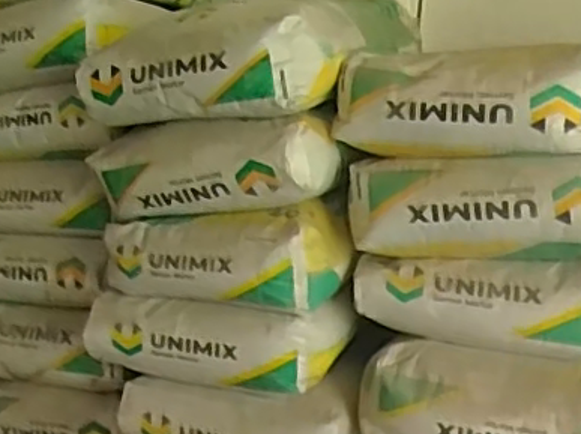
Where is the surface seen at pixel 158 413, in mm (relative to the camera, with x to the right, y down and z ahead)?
(-192, 286, 1222)

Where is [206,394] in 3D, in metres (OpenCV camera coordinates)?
(-0.120, 0.252, 1.198)

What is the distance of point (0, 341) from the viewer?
1.394 m

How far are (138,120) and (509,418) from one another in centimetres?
62.4

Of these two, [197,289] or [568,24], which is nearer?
[197,289]

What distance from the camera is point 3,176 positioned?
1.416 m

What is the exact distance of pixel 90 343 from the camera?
1.225 meters

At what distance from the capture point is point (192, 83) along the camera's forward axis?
1092mm

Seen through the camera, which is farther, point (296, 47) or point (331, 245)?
point (331, 245)

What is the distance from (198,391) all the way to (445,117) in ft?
1.696

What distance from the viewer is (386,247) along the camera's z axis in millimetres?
1099

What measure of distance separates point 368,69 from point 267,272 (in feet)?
0.975

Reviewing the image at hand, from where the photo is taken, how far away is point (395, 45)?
1385 millimetres

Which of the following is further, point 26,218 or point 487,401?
point 26,218

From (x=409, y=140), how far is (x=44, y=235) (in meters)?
0.633

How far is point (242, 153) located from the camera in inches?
43.92

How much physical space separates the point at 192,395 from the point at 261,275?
0.225 metres

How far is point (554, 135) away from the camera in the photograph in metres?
0.985

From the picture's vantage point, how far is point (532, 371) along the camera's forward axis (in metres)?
1.049

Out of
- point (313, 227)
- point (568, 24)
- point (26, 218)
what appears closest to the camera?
point (313, 227)

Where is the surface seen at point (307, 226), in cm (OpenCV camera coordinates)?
(2.2, 1.2, 111.9)

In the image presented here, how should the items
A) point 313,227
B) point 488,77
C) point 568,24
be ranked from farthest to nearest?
1. point 568,24
2. point 313,227
3. point 488,77

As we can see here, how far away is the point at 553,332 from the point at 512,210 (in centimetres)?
15.9
